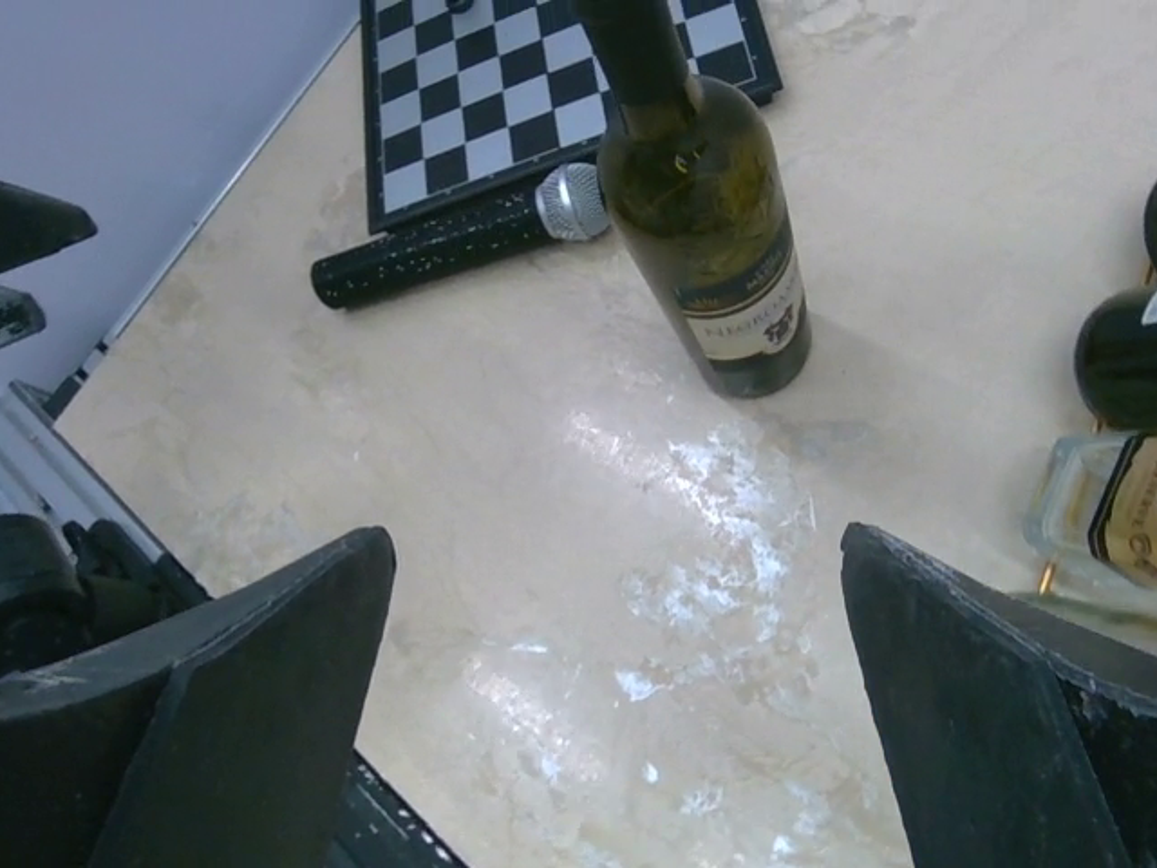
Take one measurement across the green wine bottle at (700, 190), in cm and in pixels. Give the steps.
True size ~ 6.9 cm
Endpoints: (610, 210), (778, 173)
Apparent size = sqrt((778 - 610)**2 + (210 - 173)**2) = 172 px
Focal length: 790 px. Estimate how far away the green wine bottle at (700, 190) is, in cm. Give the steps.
Distance from the camera = focal length * true size / apparent size = 790 * 6.9 / 172 = 31.7 cm
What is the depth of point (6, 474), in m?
0.66
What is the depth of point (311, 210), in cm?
64.7
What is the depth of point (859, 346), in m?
0.47
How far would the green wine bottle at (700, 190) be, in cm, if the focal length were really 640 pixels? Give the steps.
Distance from the camera = focal length * true size / apparent size = 640 * 6.9 / 172 = 25.7 cm
